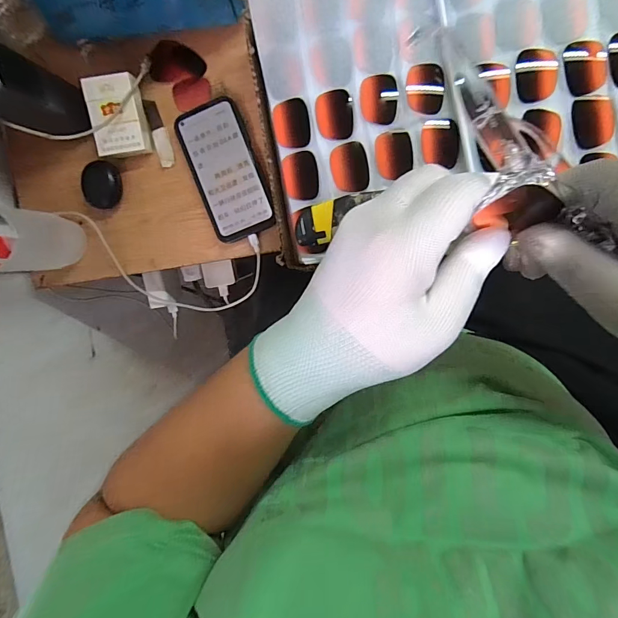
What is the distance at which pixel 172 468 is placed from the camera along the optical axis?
0.255 m

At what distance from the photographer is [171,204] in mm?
498

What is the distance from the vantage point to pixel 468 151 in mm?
352

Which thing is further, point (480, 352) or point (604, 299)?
point (480, 352)

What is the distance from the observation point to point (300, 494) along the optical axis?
25.0 cm

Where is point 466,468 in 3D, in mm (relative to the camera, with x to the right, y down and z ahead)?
(101, 100, 244)

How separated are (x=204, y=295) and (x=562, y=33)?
0.554 metres

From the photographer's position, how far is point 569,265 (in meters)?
0.179

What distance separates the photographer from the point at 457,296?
182 mm

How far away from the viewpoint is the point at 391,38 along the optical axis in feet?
1.161

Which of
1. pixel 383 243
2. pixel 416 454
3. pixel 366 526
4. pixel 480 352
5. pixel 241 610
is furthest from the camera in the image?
pixel 480 352

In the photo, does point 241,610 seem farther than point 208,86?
No

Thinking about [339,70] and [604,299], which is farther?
[339,70]

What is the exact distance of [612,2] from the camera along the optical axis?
0.314 m

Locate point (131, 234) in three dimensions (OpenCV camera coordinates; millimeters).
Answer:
(-225, -97, 499)

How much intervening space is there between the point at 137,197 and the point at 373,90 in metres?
0.326

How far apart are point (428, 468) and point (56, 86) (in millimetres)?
536

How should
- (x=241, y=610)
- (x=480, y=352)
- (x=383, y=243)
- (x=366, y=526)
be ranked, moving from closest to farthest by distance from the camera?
(x=383, y=243) → (x=241, y=610) → (x=366, y=526) → (x=480, y=352)

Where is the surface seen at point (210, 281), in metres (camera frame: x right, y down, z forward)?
(-0.147, -0.044, 0.586)

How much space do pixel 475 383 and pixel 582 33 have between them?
0.342m

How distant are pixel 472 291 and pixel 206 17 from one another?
0.441 meters

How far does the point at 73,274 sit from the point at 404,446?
19.63 inches

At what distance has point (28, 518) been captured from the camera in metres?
0.553
